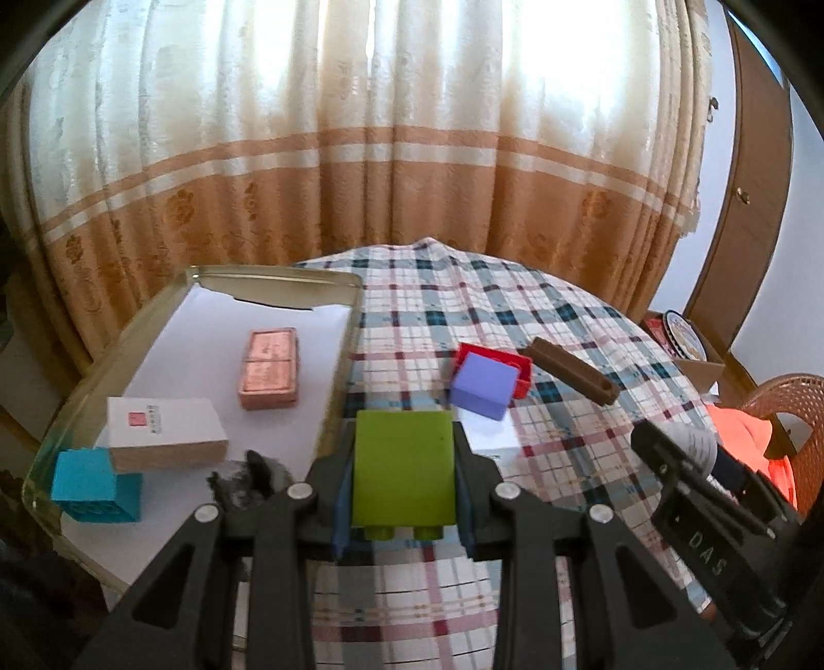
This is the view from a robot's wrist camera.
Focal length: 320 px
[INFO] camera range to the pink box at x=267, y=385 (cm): 20.7
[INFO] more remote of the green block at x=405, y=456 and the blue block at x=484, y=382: blue block
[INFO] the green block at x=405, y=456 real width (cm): 3.1
